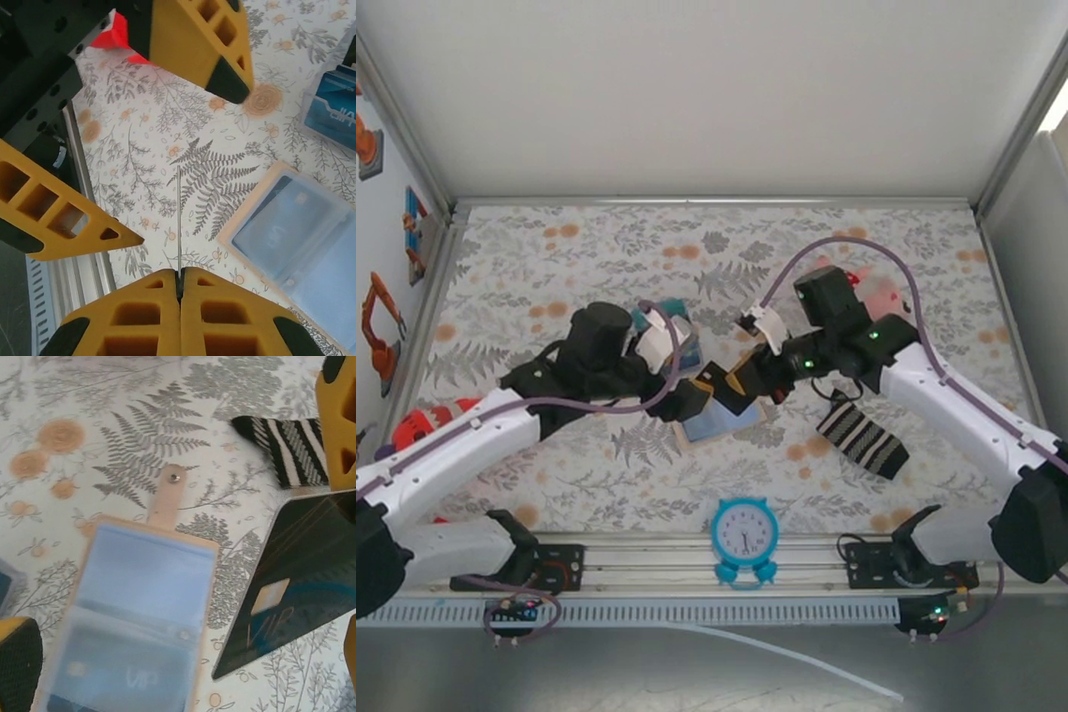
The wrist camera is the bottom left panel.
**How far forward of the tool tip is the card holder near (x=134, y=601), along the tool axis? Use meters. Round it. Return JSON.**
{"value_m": 0.14}

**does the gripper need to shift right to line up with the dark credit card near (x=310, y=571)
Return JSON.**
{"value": true}

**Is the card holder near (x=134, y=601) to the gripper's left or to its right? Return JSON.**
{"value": "left"}

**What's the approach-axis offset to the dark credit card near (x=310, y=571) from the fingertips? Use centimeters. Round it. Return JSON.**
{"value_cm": 1}

